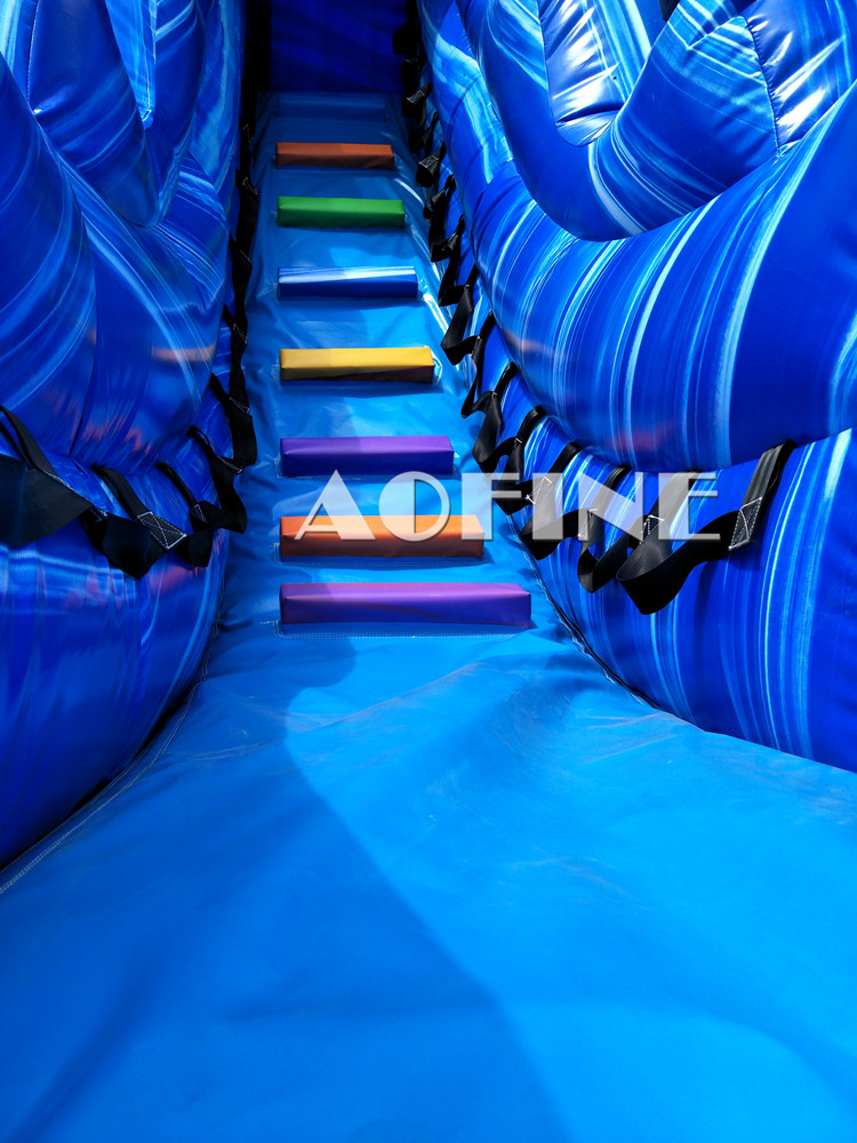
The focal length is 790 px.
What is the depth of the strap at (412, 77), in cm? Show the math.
Opposite edges: (412, 57), (408, 96)
Actual size ~ 19.9 cm
Apparent size = sqrt((412 - 408)**2 + (96 - 57)**2) = 39 px
Depth = focal length * actual size / apparent size = 790 * 19.9 / 39 = 403.1 cm
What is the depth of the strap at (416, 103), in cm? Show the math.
Opposite edges: (426, 83), (411, 117)
Actual size ~ 18.6 cm
Apparent size = sqrt((426 - 411)**2 + (117 - 83)**2) = 37 px
Depth = focal length * actual size / apparent size = 790 * 18.6 / 37 = 397.1 cm
